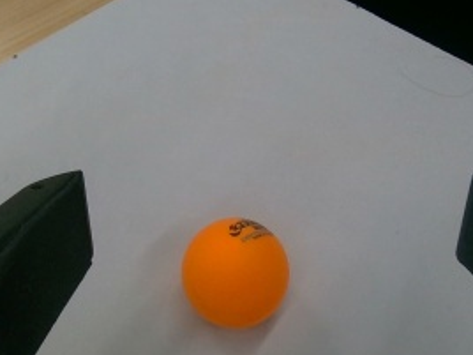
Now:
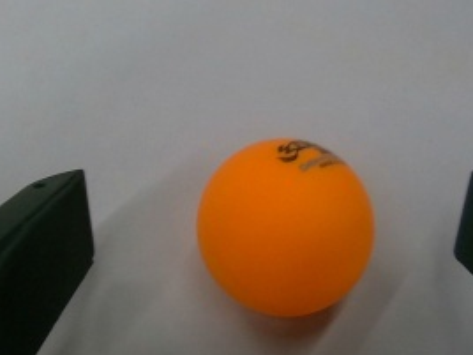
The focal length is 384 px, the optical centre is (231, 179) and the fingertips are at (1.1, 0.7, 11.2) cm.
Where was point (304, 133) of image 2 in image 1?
[250, 210]
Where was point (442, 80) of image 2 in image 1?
[351, 163]
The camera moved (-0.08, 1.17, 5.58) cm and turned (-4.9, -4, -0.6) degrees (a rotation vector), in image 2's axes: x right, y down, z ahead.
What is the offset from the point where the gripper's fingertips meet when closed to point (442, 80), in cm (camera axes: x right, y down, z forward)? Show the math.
Match in image 1: (351, 163)
Lens distortion: small
Corrected for the turn = (351, 163) rotated by (4.9, 4, 0.6) degrees = (382, 131)
Parallax in x = 382 − 442 = -60 px
Pixels from centre = 382 − 231 = 151 px
Depth = (focal length × move right − pixels from centre × move ahead) ÷ parallax = (384 × (-0.08) − 151 × 5.58) ÷ (-60) = (-30.72 − 842.58) ÷ (-60) = -873.3 ÷ (-60) = 14.6 cm
Right of the camera = (x − centre x) × depth ÷ focal length = (442 − 231) × 14.6 ÷ 384 = 8.0 cm
Down from the camera = (y − centre y) × depth ÷ focal length = (80 − 179) × 14.6 ÷ 384 = -3.8 cm
From the fingertips = (right, down, depth) − fingertips = (8.0, -3.8, 14.6) − (1.1, 0.7, 11.2) = (6.9, -4.5, 3.4) cm
Between the fingers? no
